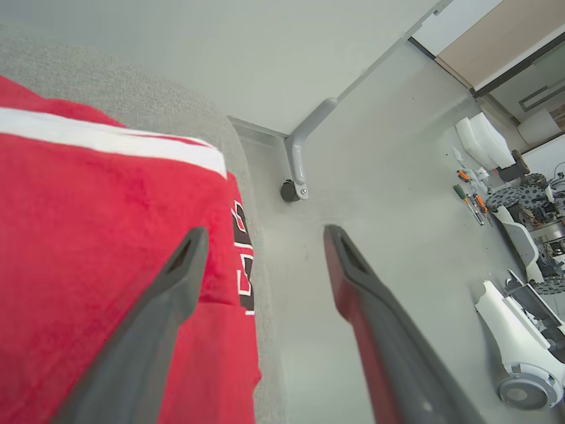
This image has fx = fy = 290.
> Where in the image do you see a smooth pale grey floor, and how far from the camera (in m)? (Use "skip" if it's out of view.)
x=395, y=176, 1.541 meters
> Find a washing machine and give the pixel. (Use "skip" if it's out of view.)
skip
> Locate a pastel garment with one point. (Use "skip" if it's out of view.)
skip
